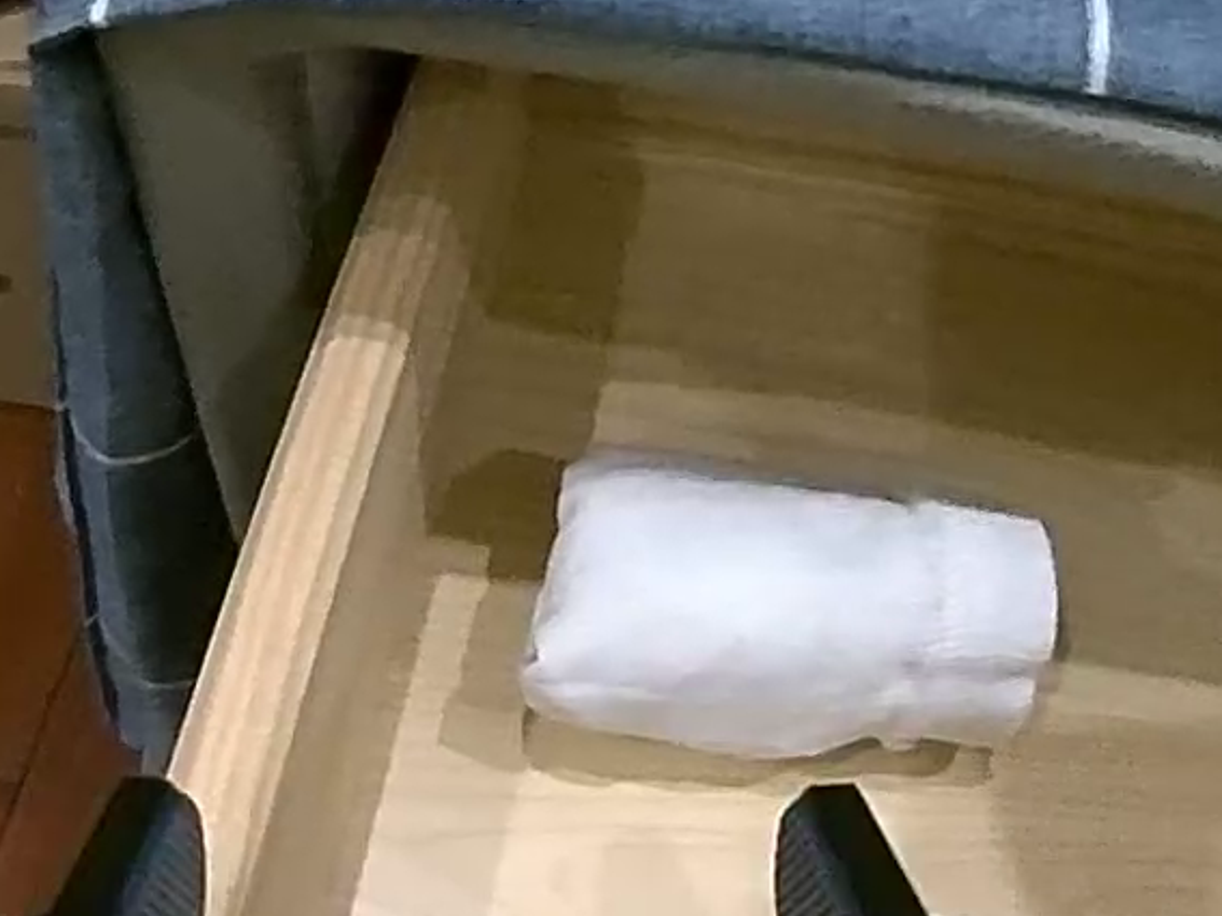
(1) Planning a pinch grasp on the white cloth at pixel <716, 613>: how wide is it? Measure in cm.
Solution: 4.7 cm
(2) Please report the distance between the lens and the white cloth at pixel <716, 613>. Measure in cm.
Solution: 21.4 cm
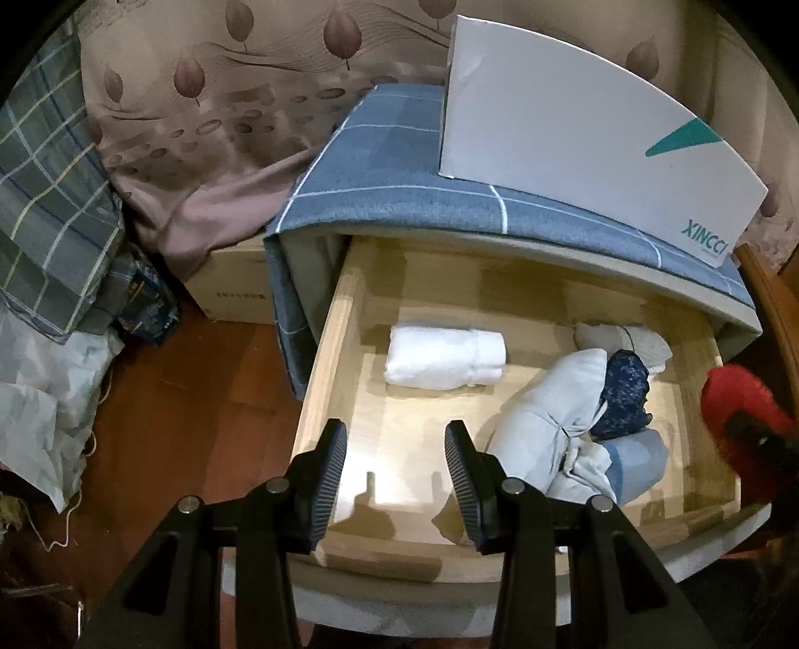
(3) Please report the distance between the lens and the blue checked cloth at pixel <375, 174>. Measure in cm.
Solution: 18.0 cm
